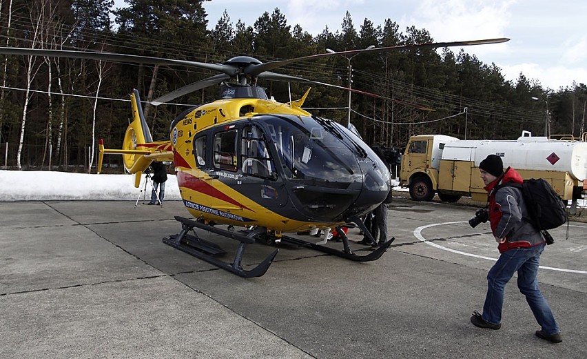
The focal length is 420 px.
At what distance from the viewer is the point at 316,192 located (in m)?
5.25

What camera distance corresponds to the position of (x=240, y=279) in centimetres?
556

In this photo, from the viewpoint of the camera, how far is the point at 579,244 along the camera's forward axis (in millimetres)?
8977

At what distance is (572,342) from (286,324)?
8.77 feet

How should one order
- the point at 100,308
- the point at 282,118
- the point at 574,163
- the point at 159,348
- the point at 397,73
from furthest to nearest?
the point at 397,73 > the point at 574,163 > the point at 282,118 > the point at 100,308 > the point at 159,348

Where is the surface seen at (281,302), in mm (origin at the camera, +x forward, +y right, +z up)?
(4777, -139, -1406)

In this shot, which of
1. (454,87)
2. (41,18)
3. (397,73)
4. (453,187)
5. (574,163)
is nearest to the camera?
(574,163)

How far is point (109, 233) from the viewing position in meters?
8.65

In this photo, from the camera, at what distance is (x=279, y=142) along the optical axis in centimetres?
558

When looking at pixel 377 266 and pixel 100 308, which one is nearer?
pixel 100 308

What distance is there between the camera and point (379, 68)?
41.4m

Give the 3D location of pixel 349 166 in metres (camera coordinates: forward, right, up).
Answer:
(5.39, 0.73, 0.17)

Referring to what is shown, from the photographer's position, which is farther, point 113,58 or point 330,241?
point 330,241

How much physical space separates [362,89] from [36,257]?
1448 inches

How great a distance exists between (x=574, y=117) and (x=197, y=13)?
2252 inches

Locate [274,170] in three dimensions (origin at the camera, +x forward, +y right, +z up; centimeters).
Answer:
(557, -25, 12)

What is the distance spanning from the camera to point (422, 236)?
946 centimetres

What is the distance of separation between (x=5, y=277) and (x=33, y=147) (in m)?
27.8

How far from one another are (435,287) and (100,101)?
101 feet

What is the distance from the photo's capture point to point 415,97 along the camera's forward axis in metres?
39.7

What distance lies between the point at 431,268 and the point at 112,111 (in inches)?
1136

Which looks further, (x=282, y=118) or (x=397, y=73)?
(x=397, y=73)

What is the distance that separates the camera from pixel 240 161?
240 inches
